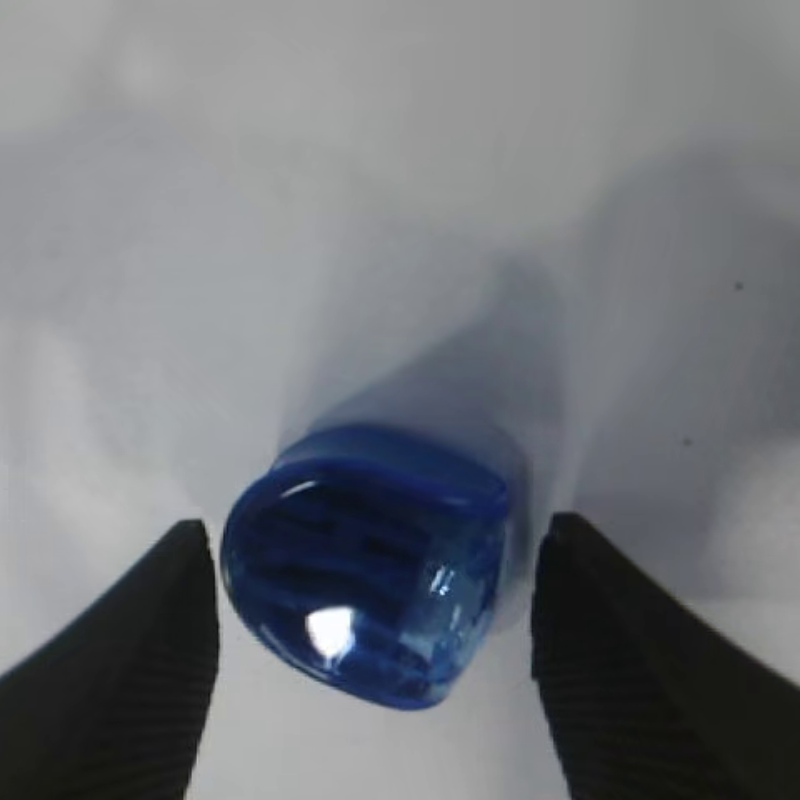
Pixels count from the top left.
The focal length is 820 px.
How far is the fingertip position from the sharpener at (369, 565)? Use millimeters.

~6 millimeters

